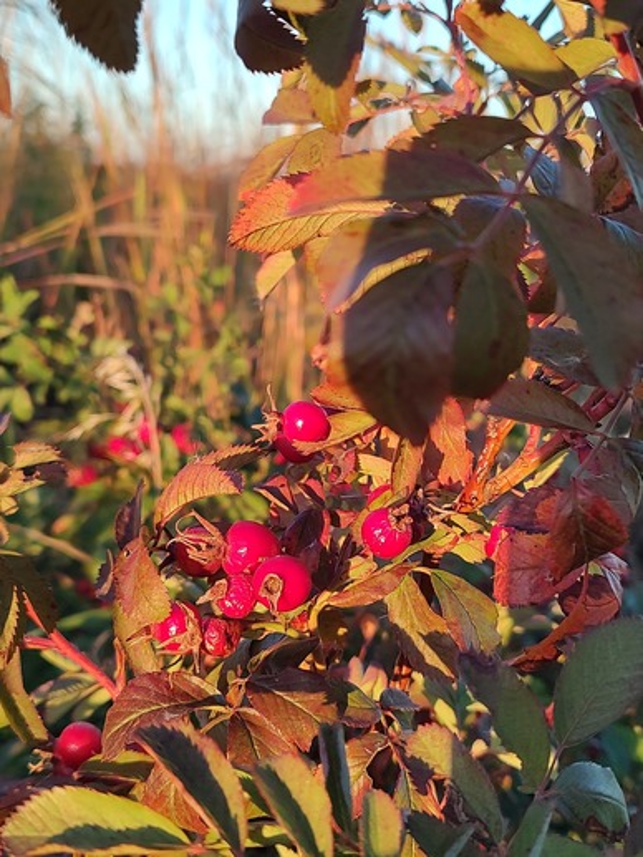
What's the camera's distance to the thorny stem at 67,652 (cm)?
Depth: 35.0 centimeters.

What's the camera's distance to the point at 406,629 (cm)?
Depth: 32.4 centimeters.

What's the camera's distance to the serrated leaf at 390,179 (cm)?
Depth: 25.4 centimeters.

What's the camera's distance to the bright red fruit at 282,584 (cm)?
Depth: 30.7 centimeters.

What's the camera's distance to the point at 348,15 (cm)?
Depth: 27.6 centimeters.

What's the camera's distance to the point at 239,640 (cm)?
Depth: 33.2 centimeters.

